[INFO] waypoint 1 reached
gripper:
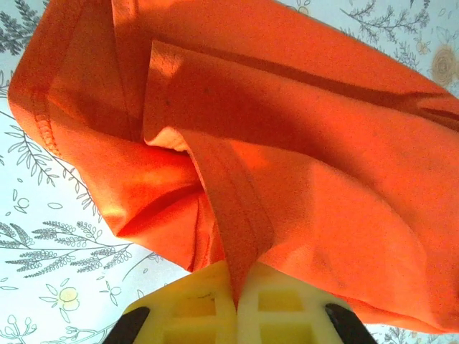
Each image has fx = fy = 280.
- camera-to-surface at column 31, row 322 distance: 178 millimetres.
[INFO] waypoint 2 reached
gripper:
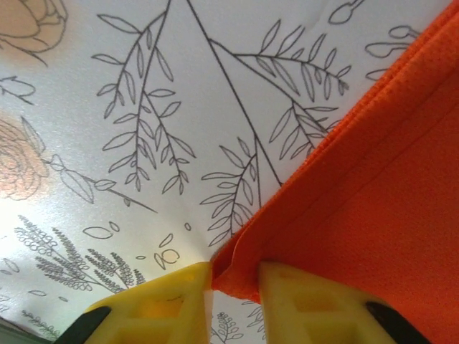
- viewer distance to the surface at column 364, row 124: 67 millimetres.
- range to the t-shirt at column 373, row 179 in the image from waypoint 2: 73 millimetres.
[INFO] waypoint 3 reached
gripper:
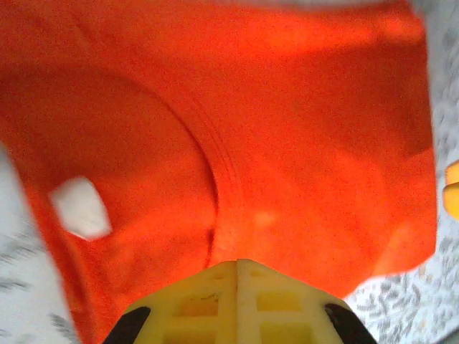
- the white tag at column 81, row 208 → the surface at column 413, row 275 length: 305 millimetres.
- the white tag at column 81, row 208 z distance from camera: 140 millimetres.
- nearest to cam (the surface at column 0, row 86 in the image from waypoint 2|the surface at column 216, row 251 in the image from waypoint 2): The surface at column 0, row 86 in the image from waypoint 2.
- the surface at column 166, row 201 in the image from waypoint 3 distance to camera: 154 millimetres.
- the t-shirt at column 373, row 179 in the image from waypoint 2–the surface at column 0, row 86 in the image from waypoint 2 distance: 95 millimetres.
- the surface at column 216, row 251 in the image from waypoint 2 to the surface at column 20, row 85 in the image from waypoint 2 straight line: 69 millimetres.
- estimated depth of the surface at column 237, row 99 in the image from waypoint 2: 66 millimetres.
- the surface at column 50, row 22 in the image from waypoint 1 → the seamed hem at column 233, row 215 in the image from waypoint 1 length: 151 millimetres.
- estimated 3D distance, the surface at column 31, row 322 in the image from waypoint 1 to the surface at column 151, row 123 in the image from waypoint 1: 150 millimetres.
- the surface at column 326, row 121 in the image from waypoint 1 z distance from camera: 225 millimetres.
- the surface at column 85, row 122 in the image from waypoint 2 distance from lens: 70 millimetres.
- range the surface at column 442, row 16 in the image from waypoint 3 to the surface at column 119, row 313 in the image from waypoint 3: 334 millimetres.
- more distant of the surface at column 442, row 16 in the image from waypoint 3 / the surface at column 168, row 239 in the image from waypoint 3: The surface at column 442, row 16 in the image from waypoint 3.
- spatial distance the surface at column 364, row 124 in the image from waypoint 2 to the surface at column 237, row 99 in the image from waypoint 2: 31 millimetres.
